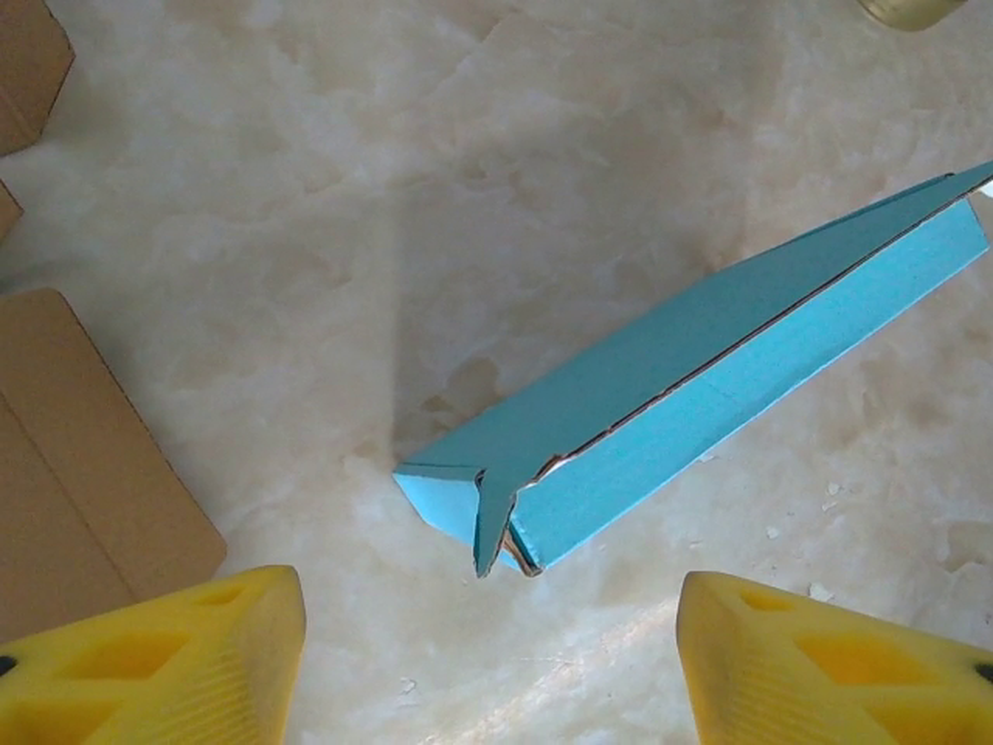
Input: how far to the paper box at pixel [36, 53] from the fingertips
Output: 10.8 in
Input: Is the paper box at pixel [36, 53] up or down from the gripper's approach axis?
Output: up
